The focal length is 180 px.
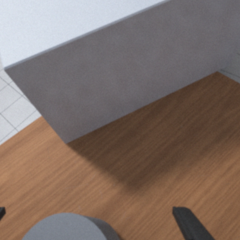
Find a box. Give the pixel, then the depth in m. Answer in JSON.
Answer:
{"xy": [120, 26], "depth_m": 0.100}

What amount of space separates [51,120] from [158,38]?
9.2 centimetres

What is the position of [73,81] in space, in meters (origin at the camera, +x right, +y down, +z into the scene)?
(-0.029, -0.024, 0.112)

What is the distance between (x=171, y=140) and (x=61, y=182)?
10.2cm

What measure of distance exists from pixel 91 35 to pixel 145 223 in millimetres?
127

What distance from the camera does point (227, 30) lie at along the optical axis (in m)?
0.150

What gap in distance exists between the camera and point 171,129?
0.535 feet

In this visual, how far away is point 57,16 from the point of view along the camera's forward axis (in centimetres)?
10.4

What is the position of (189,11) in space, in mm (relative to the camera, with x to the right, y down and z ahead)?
(42, -66, 116)

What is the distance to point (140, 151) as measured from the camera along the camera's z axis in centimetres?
15.4

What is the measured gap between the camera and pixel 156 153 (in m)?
0.152

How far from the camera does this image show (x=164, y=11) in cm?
10.7

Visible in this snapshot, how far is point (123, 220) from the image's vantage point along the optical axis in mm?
126

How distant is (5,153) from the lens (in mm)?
161
